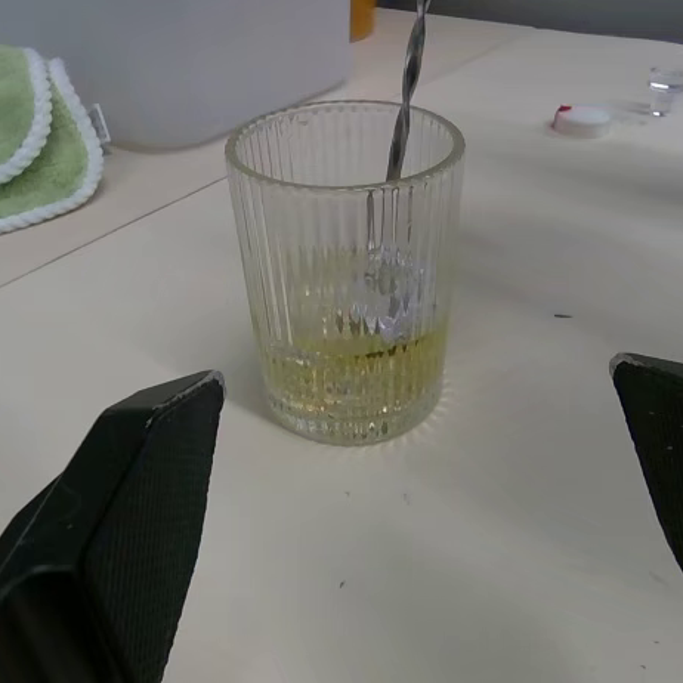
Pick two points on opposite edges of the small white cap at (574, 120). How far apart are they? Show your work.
True size ≈ 3.7 cm
Endpoints: (555, 118), (609, 125)
Apparent size = sqrt((609 - 555)^2 + (125 - 118)^2) = 54 px
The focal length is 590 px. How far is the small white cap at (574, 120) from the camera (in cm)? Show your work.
Depth = focal length * true size / apparent size = 590 * 3.7 / 54 = 40.4 cm
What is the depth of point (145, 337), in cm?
24.8
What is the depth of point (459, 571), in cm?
16.2
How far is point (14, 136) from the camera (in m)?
0.32
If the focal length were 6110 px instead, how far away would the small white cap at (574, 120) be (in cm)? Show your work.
Depth = focal length * true size / apparent size = 6110 * 3.7 / 54 = 418.6 cm
